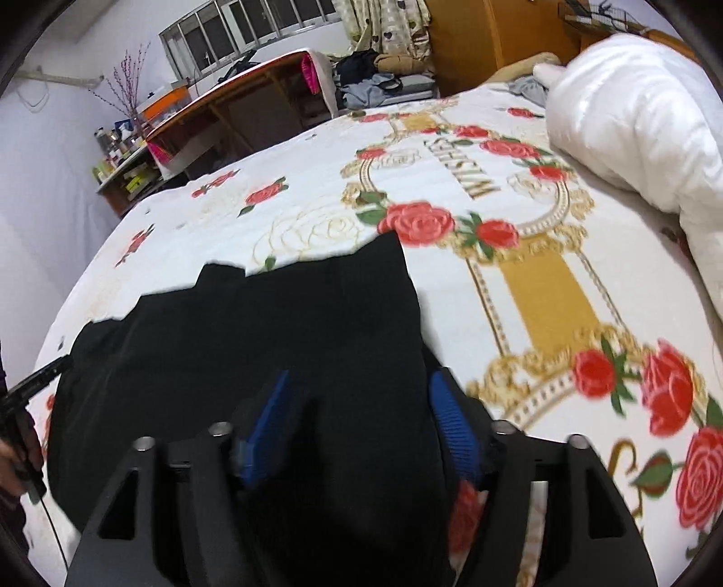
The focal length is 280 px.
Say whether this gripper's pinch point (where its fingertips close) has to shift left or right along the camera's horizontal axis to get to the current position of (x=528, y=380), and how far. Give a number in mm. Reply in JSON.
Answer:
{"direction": "right", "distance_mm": 132}

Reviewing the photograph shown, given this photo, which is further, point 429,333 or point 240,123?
point 240,123

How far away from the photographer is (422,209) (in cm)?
34.3

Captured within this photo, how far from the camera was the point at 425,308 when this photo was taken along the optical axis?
0.251m

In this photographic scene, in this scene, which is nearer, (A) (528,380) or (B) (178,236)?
(A) (528,380)

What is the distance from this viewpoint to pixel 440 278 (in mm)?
266

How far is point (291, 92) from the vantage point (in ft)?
3.351

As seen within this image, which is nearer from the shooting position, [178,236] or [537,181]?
[537,181]

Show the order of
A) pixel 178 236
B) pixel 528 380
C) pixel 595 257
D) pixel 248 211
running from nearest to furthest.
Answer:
pixel 528 380, pixel 595 257, pixel 248 211, pixel 178 236

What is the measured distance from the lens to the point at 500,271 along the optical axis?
0.253 metres

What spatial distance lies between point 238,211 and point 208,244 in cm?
9.8

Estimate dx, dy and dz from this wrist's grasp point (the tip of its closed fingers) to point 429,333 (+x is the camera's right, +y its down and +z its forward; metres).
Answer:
(0.059, -0.011, 0.106)

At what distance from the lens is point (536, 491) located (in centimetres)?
12.7

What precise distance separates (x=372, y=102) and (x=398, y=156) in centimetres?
84.0

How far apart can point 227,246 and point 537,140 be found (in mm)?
645

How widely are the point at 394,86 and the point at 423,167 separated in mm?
965

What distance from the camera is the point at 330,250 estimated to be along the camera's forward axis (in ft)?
1.096

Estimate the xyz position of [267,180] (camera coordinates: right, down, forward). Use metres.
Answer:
(-0.211, -0.282, 0.571)

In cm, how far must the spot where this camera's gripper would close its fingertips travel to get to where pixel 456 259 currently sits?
19.5

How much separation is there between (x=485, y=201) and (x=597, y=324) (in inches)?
8.35

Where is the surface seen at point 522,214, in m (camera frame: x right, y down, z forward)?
(0.205, -0.111, 0.293)

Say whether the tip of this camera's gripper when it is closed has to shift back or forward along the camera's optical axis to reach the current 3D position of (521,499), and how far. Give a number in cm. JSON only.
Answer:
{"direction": "back", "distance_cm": 8.5}

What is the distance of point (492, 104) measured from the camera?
596 mm

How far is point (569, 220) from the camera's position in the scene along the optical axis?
0.269 meters

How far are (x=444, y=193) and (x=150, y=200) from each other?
1.129 metres

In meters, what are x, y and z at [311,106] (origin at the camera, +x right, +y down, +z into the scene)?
(-0.244, -0.988, 1.124)

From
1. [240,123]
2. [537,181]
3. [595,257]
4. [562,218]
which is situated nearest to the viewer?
[595,257]
